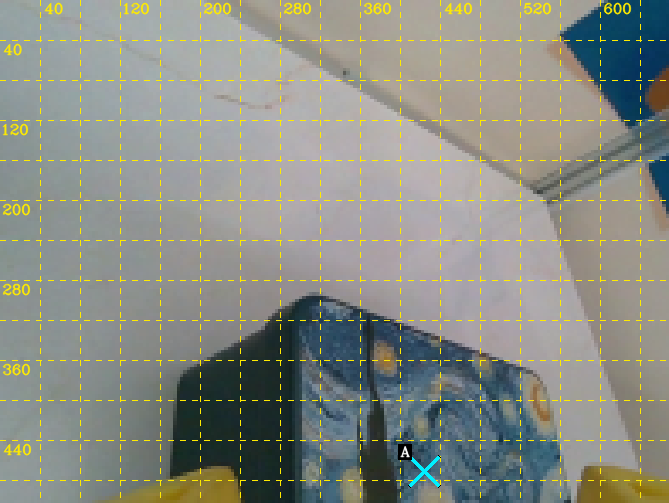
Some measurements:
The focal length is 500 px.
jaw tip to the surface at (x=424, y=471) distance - 82 millimeters
